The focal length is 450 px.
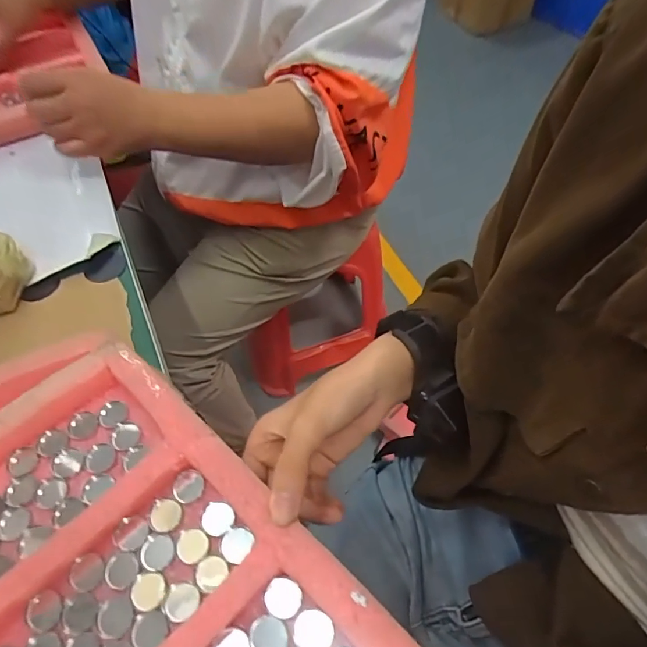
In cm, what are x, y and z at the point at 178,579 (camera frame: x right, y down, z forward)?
(-7.6, 13.4, 21.6)

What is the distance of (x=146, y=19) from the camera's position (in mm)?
644

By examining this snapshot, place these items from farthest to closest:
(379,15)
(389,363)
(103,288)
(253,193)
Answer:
(253,193), (379,15), (103,288), (389,363)

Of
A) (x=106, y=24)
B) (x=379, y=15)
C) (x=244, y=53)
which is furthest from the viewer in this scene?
(x=106, y=24)

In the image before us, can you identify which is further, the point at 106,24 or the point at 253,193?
the point at 106,24

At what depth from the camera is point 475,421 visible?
11.11 inches

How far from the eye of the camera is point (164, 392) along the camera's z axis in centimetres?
26.5

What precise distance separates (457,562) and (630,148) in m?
0.312

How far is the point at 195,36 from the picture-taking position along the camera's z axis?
1.910 feet

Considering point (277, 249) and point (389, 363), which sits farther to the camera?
point (277, 249)

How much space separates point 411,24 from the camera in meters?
0.497

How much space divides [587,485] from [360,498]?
24.3 cm

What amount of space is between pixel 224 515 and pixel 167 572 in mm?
40

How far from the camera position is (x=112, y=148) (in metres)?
0.495

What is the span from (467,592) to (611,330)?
10.07 inches

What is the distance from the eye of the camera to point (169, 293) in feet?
2.381

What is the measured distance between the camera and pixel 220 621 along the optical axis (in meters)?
0.190

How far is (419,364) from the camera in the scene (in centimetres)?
31.0

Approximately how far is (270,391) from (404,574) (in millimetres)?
807

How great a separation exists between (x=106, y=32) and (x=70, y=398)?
133.5 cm

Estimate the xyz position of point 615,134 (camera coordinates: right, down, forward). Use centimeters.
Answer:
(11.9, -7.5, 19.5)

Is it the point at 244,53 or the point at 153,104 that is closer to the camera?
the point at 153,104

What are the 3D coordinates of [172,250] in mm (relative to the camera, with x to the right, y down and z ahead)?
(-281, -127, 847)
